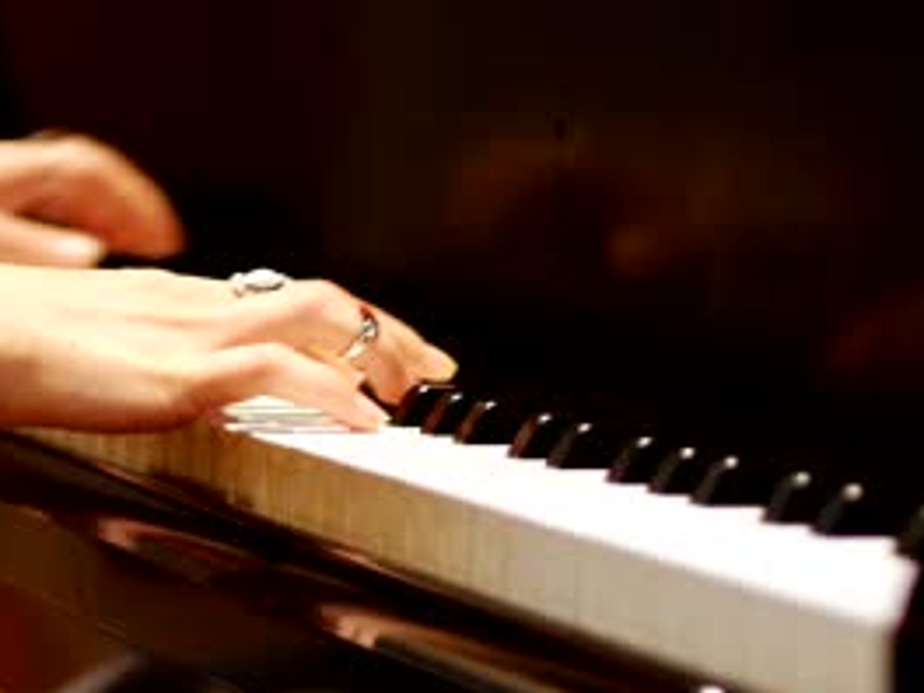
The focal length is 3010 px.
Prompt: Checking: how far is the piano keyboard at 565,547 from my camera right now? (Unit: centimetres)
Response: around 95.7 cm

